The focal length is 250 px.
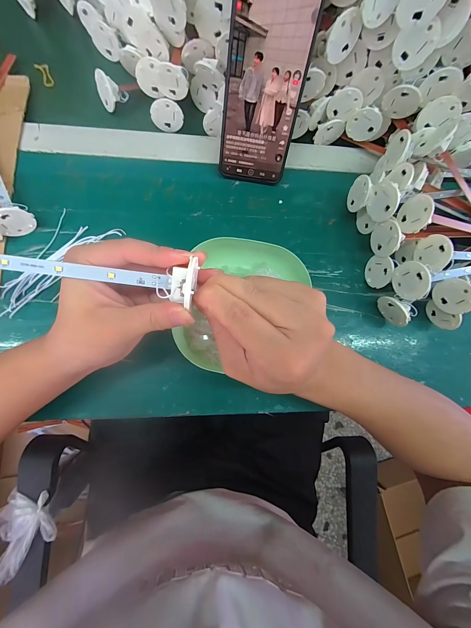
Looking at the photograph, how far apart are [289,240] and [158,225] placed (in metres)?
0.16

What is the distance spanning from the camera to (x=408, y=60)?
0.835 feet

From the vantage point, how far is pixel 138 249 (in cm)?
16.5

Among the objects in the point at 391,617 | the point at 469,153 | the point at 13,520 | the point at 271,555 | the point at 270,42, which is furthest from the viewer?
the point at 13,520

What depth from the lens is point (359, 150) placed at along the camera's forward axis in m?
0.35

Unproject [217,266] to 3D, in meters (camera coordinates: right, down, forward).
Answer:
(-0.021, -0.055, 0.295)

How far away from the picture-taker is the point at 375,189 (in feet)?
0.88

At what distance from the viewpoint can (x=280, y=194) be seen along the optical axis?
317 millimetres

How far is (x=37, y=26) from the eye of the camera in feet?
1.12

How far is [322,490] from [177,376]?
0.95 metres

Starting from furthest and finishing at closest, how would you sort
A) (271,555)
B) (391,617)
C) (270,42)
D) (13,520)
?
(13,520), (271,555), (270,42), (391,617)

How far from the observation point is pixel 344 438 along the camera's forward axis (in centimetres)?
44.4

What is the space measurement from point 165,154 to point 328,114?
0.670 ft

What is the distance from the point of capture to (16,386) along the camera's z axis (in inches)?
7.36

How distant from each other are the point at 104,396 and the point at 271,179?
0.31m

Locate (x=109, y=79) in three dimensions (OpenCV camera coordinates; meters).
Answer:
(-0.147, -0.273, 0.294)

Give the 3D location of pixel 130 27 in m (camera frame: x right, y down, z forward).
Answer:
(-0.119, -0.325, 0.286)

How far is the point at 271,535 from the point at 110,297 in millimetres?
300

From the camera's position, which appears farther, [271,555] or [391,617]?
[271,555]

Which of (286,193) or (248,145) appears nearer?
(248,145)

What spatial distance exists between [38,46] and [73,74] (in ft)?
0.22

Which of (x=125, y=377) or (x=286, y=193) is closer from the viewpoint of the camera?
(x=125, y=377)

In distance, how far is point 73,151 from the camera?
0.987 ft
